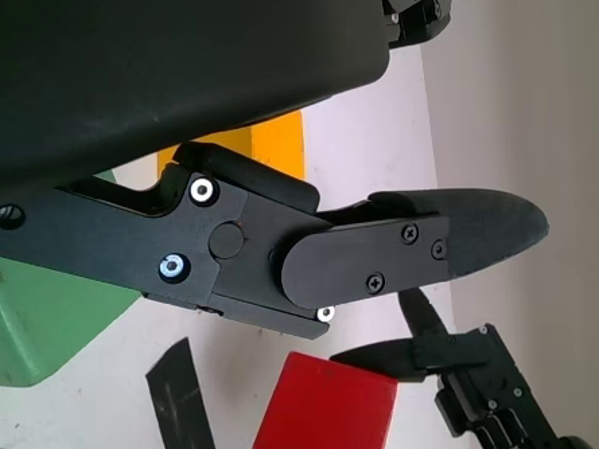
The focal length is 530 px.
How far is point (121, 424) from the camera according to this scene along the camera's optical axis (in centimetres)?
20.2

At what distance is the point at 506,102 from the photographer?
0.583 meters

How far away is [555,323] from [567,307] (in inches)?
1.06

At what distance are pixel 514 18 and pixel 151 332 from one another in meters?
0.520

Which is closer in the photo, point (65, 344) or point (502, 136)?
point (65, 344)

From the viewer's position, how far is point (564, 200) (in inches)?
23.21

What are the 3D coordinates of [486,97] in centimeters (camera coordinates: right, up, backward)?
(21.8, 14.8, -59.1)

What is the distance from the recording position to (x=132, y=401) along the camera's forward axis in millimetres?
207

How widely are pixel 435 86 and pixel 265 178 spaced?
574 millimetres

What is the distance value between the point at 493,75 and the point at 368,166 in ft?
0.705

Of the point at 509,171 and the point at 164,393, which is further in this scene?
the point at 509,171

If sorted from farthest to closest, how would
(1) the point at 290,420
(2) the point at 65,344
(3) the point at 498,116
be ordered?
(3) the point at 498,116, (1) the point at 290,420, (2) the point at 65,344

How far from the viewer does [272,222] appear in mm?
86

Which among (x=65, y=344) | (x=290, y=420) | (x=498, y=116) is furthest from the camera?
(x=498, y=116)

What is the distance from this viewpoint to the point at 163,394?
0.728ft

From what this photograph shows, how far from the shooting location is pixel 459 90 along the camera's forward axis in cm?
60.2

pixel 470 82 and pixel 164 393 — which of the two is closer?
pixel 164 393

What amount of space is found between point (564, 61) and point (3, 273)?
0.579 metres

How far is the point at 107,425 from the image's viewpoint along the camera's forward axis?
195 mm

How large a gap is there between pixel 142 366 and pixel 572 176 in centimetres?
53.2

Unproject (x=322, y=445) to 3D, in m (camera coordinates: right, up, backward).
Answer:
(0.009, -0.082, -0.199)

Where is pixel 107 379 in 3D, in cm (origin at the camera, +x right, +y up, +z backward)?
(-6.8, -5.5, -19.6)

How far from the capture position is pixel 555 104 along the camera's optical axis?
1.836 feet
